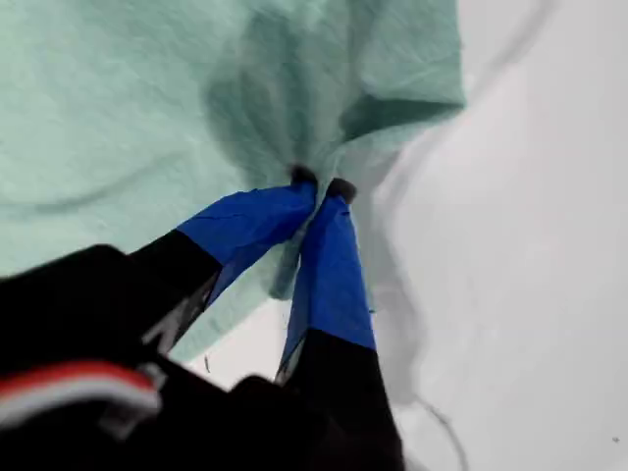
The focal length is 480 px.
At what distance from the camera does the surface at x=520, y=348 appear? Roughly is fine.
230 mm
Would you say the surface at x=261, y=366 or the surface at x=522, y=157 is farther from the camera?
The surface at x=261, y=366
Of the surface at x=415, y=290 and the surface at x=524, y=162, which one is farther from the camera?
The surface at x=415, y=290
